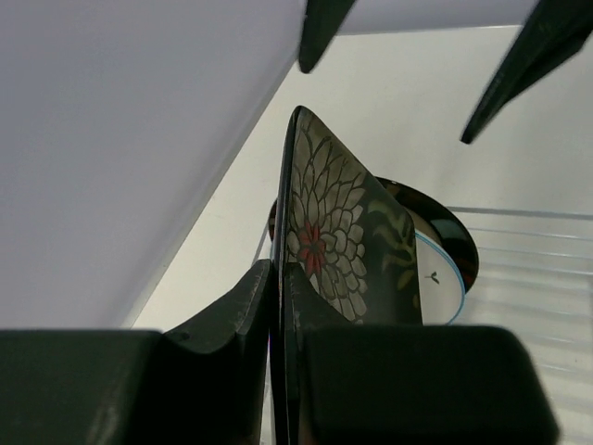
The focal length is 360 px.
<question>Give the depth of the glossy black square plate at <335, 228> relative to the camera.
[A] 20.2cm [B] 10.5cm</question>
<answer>[A]</answer>
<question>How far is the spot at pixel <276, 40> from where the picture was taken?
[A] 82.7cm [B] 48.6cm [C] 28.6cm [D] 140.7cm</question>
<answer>[A]</answer>
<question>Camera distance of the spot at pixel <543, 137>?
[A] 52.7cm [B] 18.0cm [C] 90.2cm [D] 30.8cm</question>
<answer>[A]</answer>
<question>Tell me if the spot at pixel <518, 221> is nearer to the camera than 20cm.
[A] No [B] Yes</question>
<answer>[A]</answer>
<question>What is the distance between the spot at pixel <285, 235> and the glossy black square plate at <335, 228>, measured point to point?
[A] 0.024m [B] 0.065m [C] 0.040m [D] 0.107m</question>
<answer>[B]</answer>
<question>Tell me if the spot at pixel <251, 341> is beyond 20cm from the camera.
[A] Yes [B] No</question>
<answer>[B]</answer>
